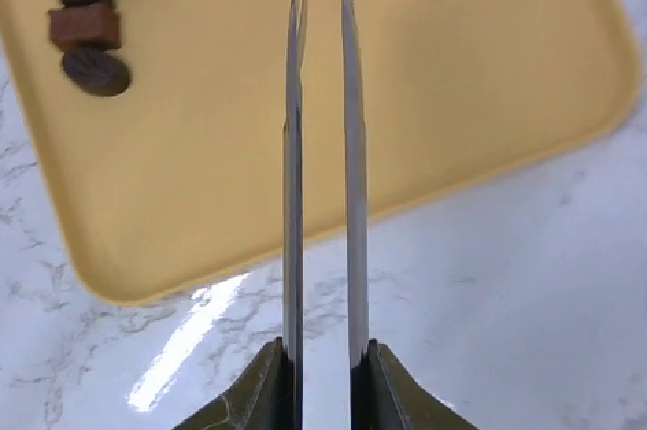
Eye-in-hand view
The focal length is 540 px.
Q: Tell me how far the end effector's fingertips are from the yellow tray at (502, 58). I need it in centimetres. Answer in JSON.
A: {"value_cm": 20.1}
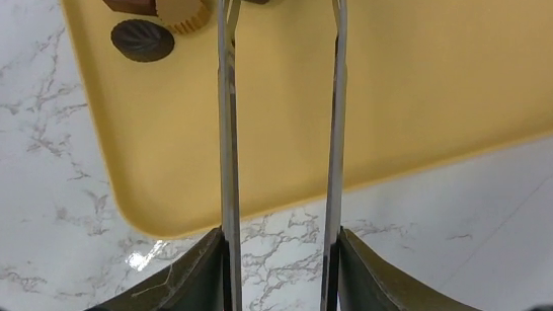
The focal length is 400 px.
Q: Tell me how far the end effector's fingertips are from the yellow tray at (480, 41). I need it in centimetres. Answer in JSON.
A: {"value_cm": 17.1}
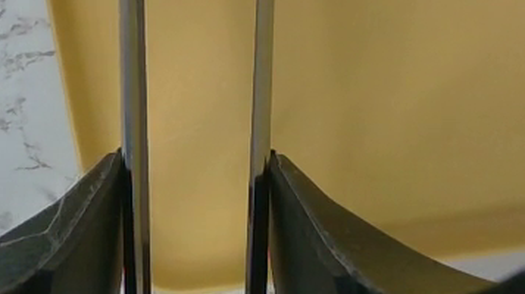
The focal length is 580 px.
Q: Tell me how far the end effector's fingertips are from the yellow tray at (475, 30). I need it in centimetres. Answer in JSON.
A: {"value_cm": 11.0}
